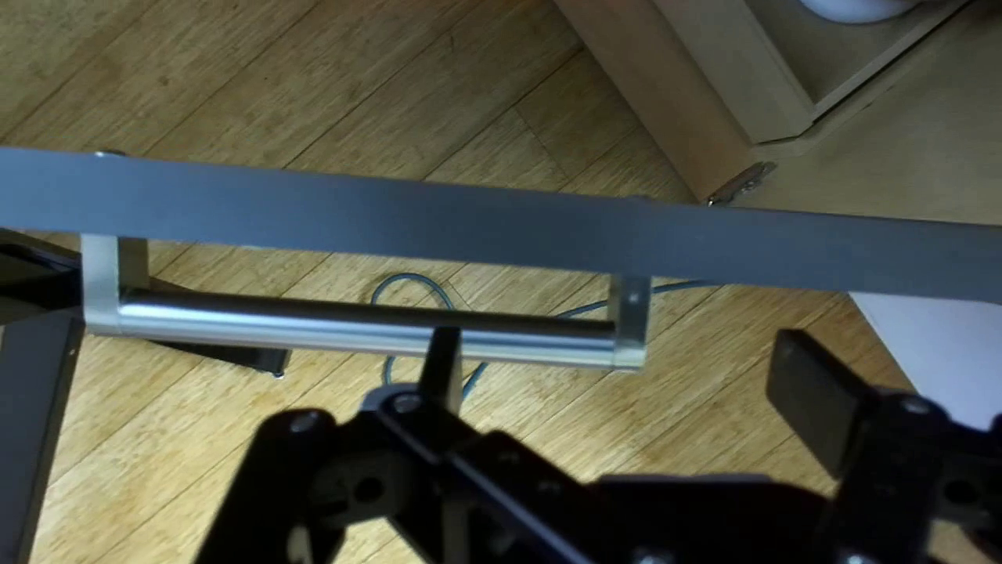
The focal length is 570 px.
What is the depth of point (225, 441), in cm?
90.7
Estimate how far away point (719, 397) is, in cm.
92.0
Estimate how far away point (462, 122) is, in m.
0.838
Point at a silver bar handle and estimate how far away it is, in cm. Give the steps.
Pixel: (130, 310)
Edges: (84, 284), (646, 327)
Span in pixels = sqrt((646 - 84)**2 + (327 - 284)**2) = 564 px
Physical span ~ 17.0 cm
Depth = focal length * physical span / span in pixels = 570 * 17.0 / 564 = 17.2 cm
